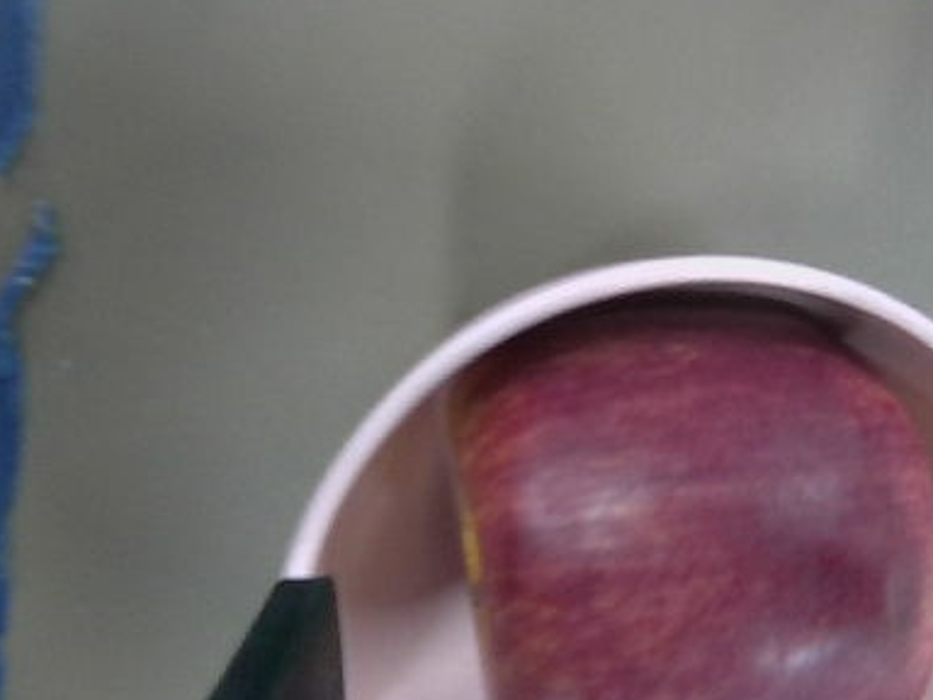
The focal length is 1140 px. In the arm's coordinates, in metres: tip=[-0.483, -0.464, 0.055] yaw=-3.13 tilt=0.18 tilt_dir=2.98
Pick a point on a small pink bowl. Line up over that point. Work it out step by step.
Small pink bowl: pixel (385, 489)
Going straight down, the gripper lands at: (677, 612)
Error right in the picture ≈ -0.040 m
Error up in the picture ≈ 0.011 m
Picture right, in the arm's axes = (cos(yaw), sin(yaw)) = (cos(-3.13), sin(-3.13)) = (-1.000, -0.012)
Picture up, in the arm's axes = (-sin(yaw), cos(yaw)) = (0.012, -1.000)
Move = error right × picture right + error up × picture up = -0.040 × (-1.000, -0.012) + 0.011 × (0.012, -1.000) = (0.040, -0.011) m
Goal = tip + move = (-0.483, -0.464) + (0.040, -0.011) = (-0.443, -0.475) m
Length of the move = √(0.040² + (-0.011)²) = 0.041 m
Lined up before the move (within 0.02 m)? 0.041 ≥ 0.02, so no
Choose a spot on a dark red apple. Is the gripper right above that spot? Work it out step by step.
Dark red apple: pixel (698, 586)
Going straight down, the gripper lands at: (677, 612)
Error right in the picture ≈ 0.002 m
Error up in the picture ≈ 0.005 m
Picture right, in the arm's axes = (cos(yaw), sin(yaw)) = (cos(-3.13), sin(-3.13)) = (-1.000, -0.012)
Picture up, in the arm's axes = (-sin(yaw), cos(yaw)) = (0.012, -1.000)
Move = error right × picture right + error up × picture up = 0.002 × (-1.000, -0.012) + 0.005 × (0.012, -1.000) = (-0.002, -0.005) m
Goal = tip + move = (-0.483, -0.464) + (-0.002, -0.005) = (-0.485, -0.469) m
Length of the move = √((-0.002)² + (-0.005)²) = 0.005 m
Lined up (within 0.02 m)? 0.005 < 0.02, so yes
